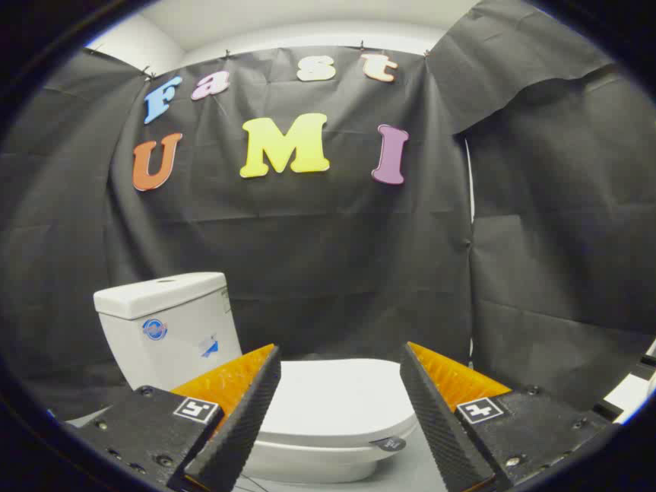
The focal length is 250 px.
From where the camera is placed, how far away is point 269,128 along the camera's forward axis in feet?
3.169

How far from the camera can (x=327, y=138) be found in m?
0.980

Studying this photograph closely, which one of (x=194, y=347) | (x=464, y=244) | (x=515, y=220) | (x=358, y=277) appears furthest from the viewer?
(x=358, y=277)

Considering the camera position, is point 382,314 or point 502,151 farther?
point 382,314

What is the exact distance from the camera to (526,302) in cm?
60.3

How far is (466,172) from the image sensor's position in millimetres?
887

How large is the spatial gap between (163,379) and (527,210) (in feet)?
3.574

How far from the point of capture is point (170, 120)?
0.932m

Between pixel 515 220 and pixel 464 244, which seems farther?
pixel 464 244

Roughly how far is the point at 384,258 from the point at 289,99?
0.985 meters

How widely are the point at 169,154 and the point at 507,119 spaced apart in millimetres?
1482

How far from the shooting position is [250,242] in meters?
1.045

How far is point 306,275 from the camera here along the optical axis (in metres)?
1.075

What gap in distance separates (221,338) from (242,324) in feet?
1.922

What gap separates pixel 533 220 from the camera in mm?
581

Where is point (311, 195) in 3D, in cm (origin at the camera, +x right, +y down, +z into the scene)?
(-7.2, -24.2, 101.2)

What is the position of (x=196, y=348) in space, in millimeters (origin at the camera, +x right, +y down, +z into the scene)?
(-290, 249, 428)

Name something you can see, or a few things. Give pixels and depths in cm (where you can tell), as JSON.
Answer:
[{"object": "toilet lid", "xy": [331, 397]}, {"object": "tank", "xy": [168, 325], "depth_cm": 35.7}, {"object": "bowl", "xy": [316, 459]}, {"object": "small dark tag", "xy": [389, 442]}, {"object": "black cloth wall", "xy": [345, 280], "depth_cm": 108.4}, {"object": "floor", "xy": [400, 485]}]
